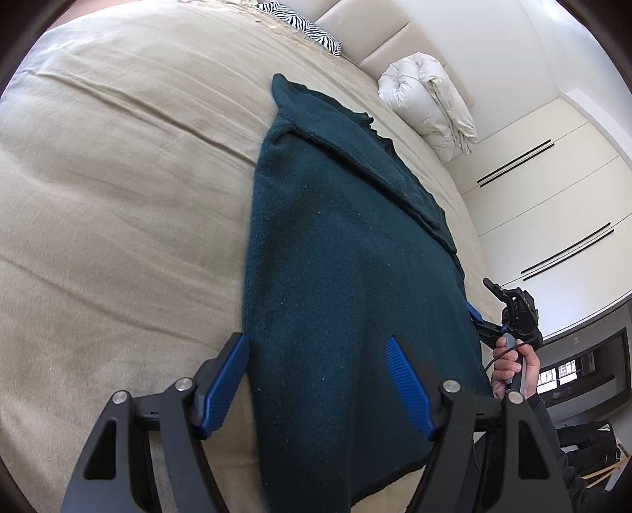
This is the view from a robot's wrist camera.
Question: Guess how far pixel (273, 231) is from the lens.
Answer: 6.2 inches

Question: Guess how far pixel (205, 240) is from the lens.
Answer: 4.9 inches

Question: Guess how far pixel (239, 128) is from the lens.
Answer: 7.0 inches

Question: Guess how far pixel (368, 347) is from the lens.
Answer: 6.9 inches

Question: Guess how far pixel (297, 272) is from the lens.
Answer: 6.2 inches

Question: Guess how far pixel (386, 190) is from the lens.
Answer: 12.7 inches

